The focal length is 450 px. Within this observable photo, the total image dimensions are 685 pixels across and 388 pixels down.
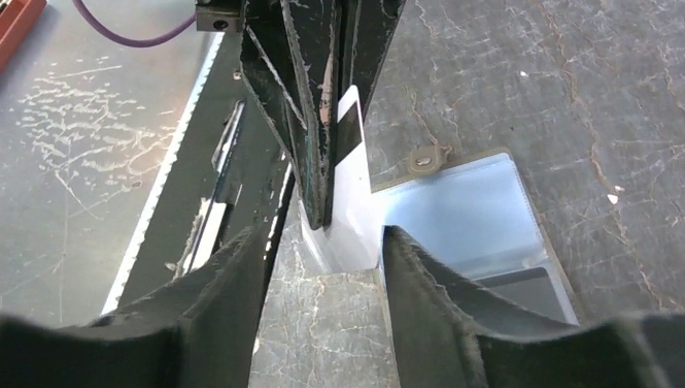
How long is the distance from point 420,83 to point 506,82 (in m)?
0.062

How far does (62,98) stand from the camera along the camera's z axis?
48.5 cm

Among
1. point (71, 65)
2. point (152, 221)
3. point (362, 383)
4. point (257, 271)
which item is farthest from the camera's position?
point (71, 65)

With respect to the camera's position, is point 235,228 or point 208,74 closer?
point 235,228

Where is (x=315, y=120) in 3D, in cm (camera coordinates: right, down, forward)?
(-0.9, -2.4, 14.6)

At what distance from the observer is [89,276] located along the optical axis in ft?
1.153

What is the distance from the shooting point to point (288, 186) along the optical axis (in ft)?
1.110

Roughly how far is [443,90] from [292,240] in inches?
6.28

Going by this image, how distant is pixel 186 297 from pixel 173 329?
0.021 meters

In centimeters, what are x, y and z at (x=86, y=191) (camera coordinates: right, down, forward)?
(-23.6, -0.2, 39.9)

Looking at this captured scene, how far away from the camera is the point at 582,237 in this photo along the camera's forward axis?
25.9 centimetres

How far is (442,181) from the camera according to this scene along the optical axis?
11.04 inches

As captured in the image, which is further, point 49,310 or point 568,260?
point 49,310

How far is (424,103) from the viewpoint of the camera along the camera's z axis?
337 millimetres

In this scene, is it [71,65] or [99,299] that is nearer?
[99,299]

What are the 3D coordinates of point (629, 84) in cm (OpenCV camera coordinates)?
(18.8, -7.2, 29.5)

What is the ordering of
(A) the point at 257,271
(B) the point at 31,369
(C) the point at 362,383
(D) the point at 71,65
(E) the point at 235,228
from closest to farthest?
(B) the point at 31,369, (A) the point at 257,271, (C) the point at 362,383, (E) the point at 235,228, (D) the point at 71,65

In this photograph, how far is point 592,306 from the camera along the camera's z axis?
9.51 inches

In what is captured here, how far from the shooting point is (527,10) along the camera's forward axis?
35.0cm

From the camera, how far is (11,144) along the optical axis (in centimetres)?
47.2

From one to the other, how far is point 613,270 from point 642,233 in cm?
2.8

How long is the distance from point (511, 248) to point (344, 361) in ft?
0.389

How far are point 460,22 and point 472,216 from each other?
17.7 centimetres
